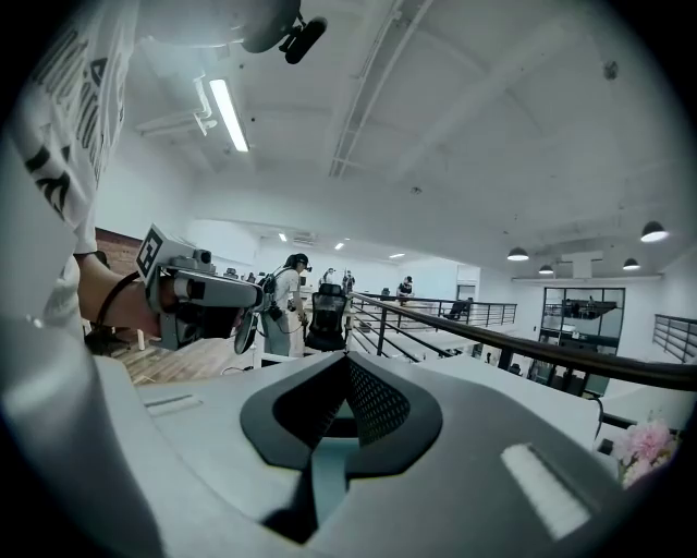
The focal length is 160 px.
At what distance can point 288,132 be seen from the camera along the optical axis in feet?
6.809

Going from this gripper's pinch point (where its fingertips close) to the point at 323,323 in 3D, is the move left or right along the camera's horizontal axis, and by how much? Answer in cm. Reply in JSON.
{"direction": "left", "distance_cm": 36.1}

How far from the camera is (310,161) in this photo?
2.845 meters

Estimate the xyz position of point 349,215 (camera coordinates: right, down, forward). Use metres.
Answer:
(-0.018, -1.168, 3.338)

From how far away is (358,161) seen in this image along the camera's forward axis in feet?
9.205

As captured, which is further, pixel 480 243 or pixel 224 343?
pixel 480 243

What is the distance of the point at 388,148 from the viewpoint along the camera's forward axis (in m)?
2.388

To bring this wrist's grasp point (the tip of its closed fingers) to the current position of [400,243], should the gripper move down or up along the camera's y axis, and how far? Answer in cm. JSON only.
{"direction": "up", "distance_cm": 69.0}

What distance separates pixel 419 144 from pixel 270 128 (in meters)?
2.381

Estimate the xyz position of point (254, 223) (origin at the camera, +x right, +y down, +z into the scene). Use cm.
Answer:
(-187.4, -92.7, 291.2)

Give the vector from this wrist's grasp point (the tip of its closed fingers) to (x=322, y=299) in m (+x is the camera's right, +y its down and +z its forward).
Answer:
(-0.391, 0.358, 2.286)

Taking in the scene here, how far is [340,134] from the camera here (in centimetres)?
208.4

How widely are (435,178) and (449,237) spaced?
1.699 metres

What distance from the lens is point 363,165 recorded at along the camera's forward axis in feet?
9.380

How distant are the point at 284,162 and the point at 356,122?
172.0 cm

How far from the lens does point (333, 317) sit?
2.285 m

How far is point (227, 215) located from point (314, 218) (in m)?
1.766

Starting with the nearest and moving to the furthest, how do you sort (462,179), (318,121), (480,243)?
1. (318,121)
2. (462,179)
3. (480,243)

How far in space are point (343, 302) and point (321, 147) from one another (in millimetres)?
2614

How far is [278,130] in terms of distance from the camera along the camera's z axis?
2.002m

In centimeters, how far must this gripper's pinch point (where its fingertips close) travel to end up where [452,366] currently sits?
45.1

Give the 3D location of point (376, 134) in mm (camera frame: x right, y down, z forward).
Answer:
(408, -2119, 2115)

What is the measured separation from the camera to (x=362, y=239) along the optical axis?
343.4 cm

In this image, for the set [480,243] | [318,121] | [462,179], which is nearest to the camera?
[318,121]

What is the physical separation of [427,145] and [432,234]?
220.0 cm

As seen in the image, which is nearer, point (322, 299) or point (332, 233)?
point (322, 299)
